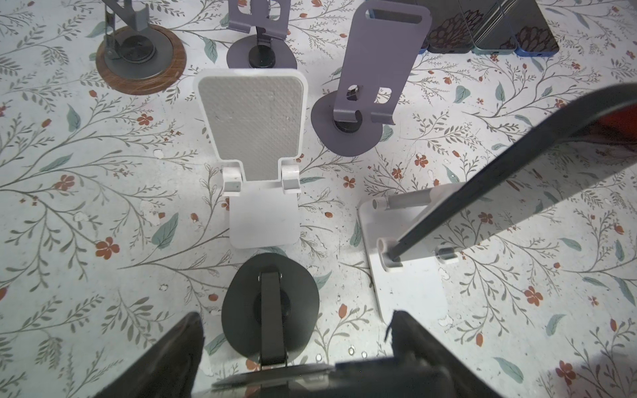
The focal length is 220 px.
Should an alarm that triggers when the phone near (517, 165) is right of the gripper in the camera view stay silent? no
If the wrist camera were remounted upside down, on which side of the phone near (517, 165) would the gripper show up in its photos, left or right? right
